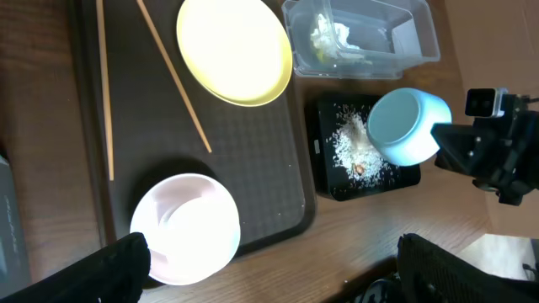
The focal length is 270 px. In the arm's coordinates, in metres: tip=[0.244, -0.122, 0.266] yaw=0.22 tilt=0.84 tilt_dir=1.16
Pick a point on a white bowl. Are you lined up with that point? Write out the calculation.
White bowl: at (186, 218)
Going straight down, the gripper lands at: (148, 217)
Error right in the image ~ 0.048 m
Error up in the image ~ -0.002 m
Image right, in the arm's axes = (cos(yaw), sin(yaw)) = (cos(0.22), sin(0.22)) = (0.976, 0.218)
Image up, in the arm's axes = (-sin(yaw), cos(yaw)) = (-0.218, 0.976)
Move = error right * image right + error up * image up = 0.048 * (0.976, 0.218) + (-0.002) * (-0.218, 0.976) = (0.047, 0.009) m
Target = tip + move = (0.244, -0.122) + (0.047, 0.009) = (0.291, -0.113) m
Distance to move = sqrt(0.047**2 + 0.009**2) = 0.048 m
Lined up (within 0.02 m)? 0.048 >= 0.02, so no
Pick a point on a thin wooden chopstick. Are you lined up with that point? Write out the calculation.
Thin wooden chopstick: at (148, 18)
Going straight down, the gripper lands at: (148, 217)
Error right in the image ~ -0.018 m
Error up in the image ~ 0.251 m
Image right, in the arm's axes = (cos(yaw), sin(yaw)) = (cos(0.22), sin(0.22)) = (0.976, 0.218)
Image up, in the arm's axes = (-sin(yaw), cos(yaw)) = (-0.218, 0.976)
Move = error right * image right + error up * image up = -0.018 * (0.976, 0.218) + 0.251 * (-0.218, 0.976) = (-0.072, 0.241) m
Target = tip + move = (0.244, -0.122) + (-0.072, 0.241) = (0.172, 0.119) m
Distance to move = sqrt((-0.072)**2 + 0.241**2) = 0.252 m
Lined up (within 0.02 m)? 0.252 >= 0.02, so no
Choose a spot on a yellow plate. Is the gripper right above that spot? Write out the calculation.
Yellow plate: at (232, 39)
Going straight down, the gripper lands at: (148, 217)
Error right in the image ~ 0.100 m
Error up in the image ~ 0.261 m
Image right, in the arm's axes = (cos(yaw), sin(yaw)) = (cos(0.22), sin(0.22)) = (0.976, 0.218)
Image up, in the arm's axes = (-sin(yaw), cos(yaw)) = (-0.218, 0.976)
Move = error right * image right + error up * image up = 0.100 * (0.976, 0.218) + 0.261 * (-0.218, 0.976) = (0.041, 0.277) m
Target = tip + move = (0.244, -0.122) + (0.041, 0.277) = (0.285, 0.155) m
Distance to move = sqrt(0.041**2 + 0.277**2) = 0.280 m
Lined up (within 0.02 m)? 0.280 >= 0.02, so no
